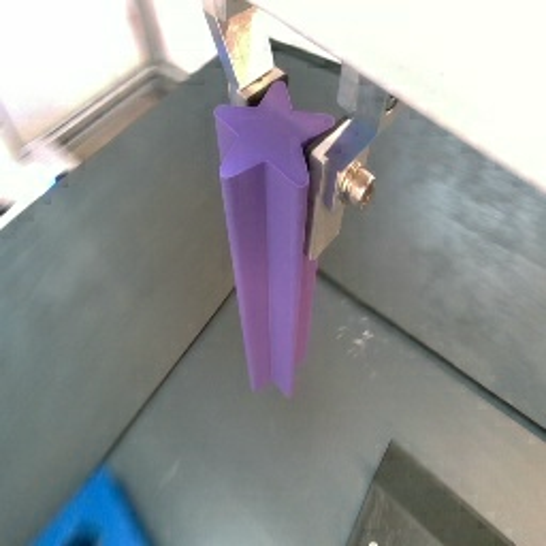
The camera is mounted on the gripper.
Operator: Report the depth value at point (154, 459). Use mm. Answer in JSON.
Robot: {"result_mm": 379}
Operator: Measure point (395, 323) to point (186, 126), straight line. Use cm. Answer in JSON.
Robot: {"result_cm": 33.7}
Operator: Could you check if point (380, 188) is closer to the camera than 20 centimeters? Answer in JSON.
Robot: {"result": false}
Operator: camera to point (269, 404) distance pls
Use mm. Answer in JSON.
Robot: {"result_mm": 403}
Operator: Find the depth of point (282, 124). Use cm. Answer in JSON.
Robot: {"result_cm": 12.9}
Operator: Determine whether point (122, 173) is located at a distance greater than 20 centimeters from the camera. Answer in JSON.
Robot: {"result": true}
